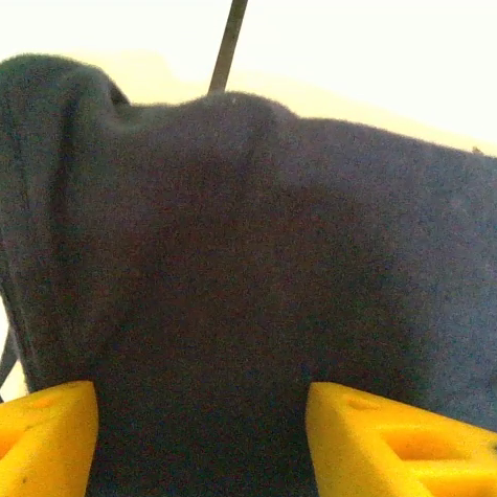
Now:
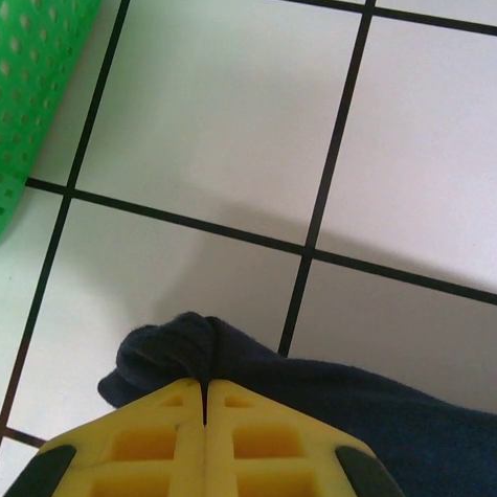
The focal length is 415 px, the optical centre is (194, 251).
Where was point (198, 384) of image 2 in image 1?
on the gripper
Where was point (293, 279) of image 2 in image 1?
out of view
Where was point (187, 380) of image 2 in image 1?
on the gripper
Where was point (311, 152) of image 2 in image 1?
out of view
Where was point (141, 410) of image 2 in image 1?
on the gripper
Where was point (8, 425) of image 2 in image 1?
out of view
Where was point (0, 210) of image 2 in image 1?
out of view
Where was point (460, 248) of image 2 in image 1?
out of view
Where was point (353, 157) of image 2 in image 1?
out of view
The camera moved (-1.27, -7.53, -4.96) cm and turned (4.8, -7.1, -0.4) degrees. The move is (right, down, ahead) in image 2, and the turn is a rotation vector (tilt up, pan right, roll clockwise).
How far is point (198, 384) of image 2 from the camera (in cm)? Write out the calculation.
Same point in image 1: it moves with the camera, so can't triangulate
Depth ≈ 8.8 cm
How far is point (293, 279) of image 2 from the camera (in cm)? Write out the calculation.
Same point in image 1: out of view, so can't triangulate
Depth ≈ 15.6 cm
